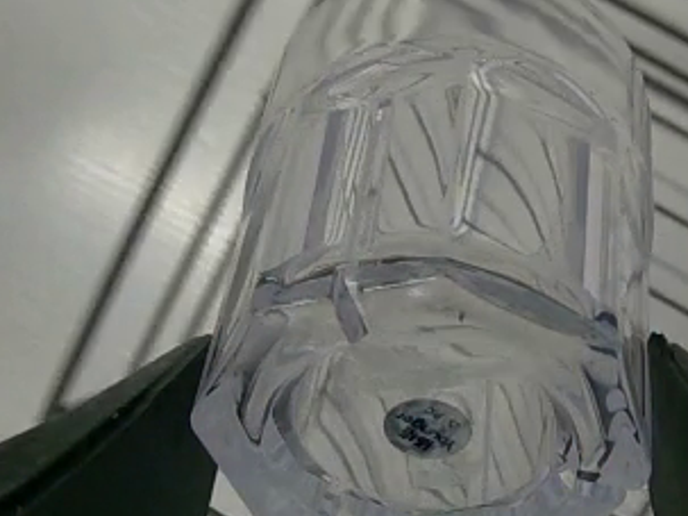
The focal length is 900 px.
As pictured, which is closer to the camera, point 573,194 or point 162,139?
point 573,194

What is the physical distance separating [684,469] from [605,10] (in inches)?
10.88

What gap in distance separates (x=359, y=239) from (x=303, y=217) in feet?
0.039

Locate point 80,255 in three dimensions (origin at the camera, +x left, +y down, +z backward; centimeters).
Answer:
(12.2, -0.1, -43.8)

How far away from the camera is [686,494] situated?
115 millimetres

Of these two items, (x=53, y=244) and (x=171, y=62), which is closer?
(x=171, y=62)

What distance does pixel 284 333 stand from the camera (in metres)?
0.121

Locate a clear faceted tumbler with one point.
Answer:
(446, 210)

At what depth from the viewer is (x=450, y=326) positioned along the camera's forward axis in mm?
116

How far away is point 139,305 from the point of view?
433mm

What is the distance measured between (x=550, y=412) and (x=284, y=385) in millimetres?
38

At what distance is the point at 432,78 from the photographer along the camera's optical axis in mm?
139

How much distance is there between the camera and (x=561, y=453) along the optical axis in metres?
0.128

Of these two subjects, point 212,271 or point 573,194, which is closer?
point 573,194

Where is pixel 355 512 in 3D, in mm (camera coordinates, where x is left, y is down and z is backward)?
(-2, 40, -142)

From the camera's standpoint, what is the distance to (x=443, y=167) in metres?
0.126

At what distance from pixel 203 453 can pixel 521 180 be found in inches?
2.51

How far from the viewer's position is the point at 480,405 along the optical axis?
0.126m
